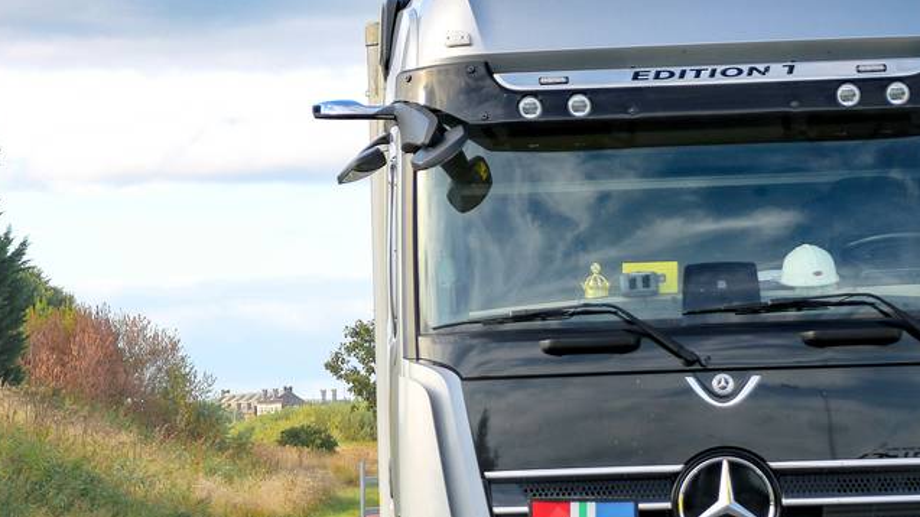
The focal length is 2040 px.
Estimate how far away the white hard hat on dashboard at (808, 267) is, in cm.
749.2
